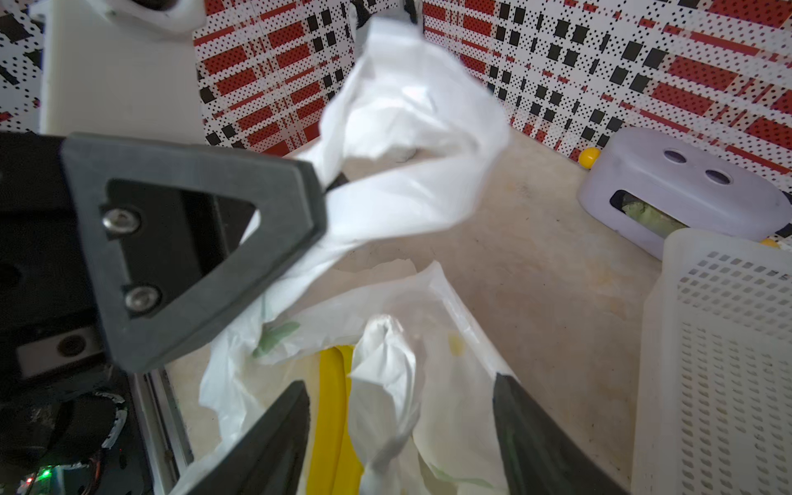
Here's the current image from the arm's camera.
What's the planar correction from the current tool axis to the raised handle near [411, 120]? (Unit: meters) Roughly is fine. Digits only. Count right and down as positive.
[0.00, -0.08]
